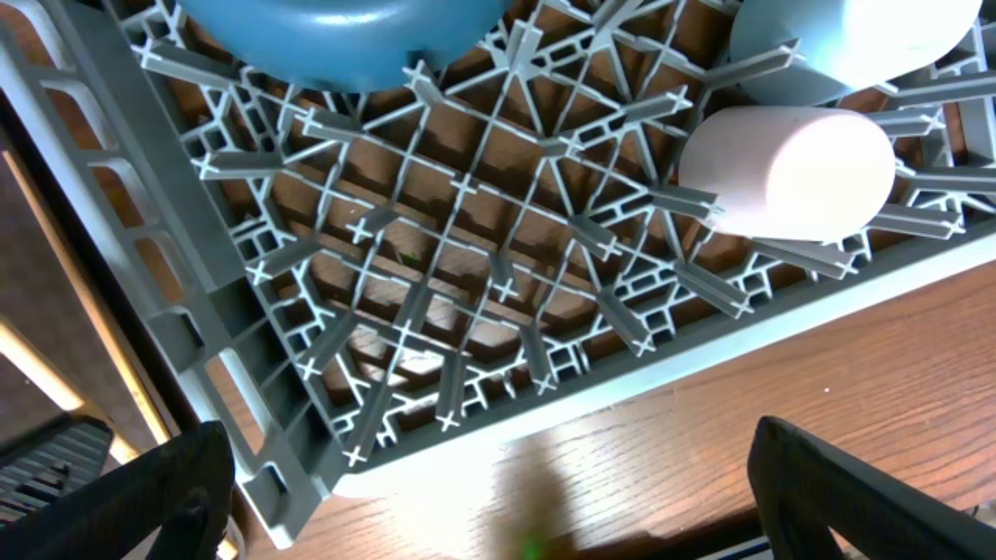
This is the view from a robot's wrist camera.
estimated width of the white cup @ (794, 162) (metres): 0.06
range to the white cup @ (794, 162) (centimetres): 22
